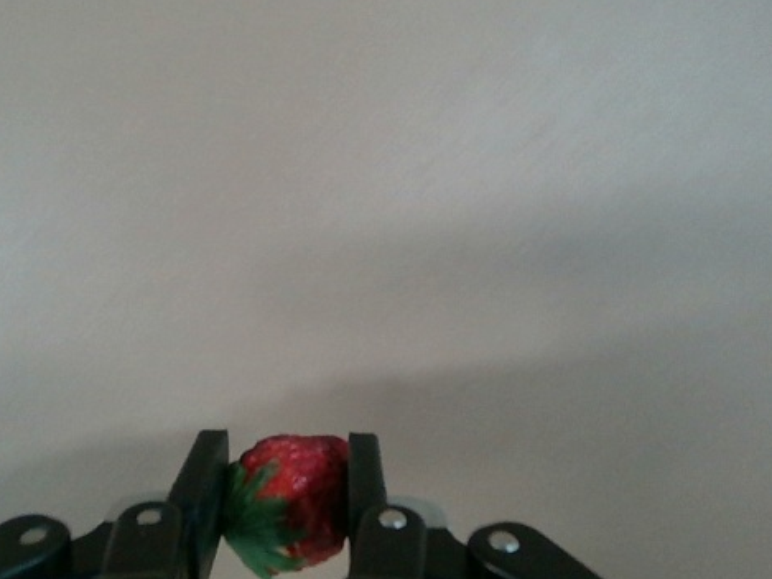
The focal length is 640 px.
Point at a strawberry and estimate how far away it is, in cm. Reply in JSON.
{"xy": [295, 482], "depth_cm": 13.7}
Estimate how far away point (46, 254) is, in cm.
22.4
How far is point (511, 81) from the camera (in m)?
0.244
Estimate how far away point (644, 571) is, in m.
0.249
